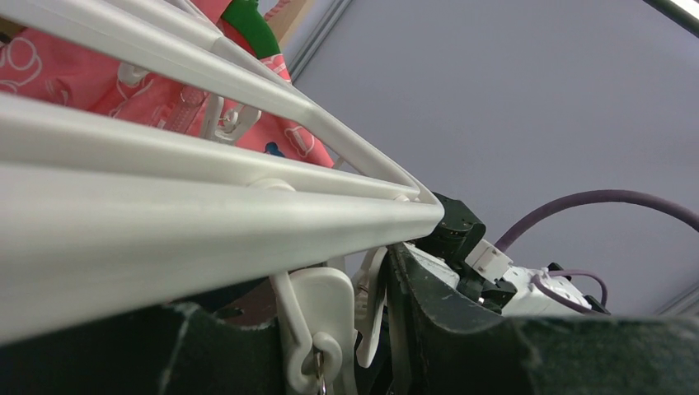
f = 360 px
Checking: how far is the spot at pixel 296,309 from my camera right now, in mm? 77 millimetres
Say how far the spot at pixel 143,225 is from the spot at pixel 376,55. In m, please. 0.914 metres
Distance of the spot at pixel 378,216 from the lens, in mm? 98 millimetres
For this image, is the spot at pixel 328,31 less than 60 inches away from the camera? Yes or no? yes
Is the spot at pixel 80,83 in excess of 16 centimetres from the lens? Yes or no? yes
